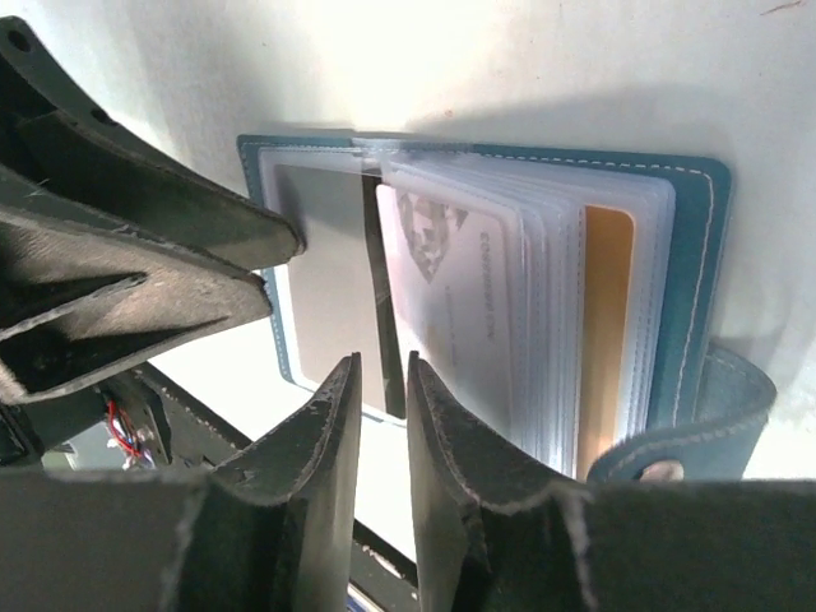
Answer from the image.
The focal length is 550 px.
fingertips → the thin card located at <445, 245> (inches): 1.6
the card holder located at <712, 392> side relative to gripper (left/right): right
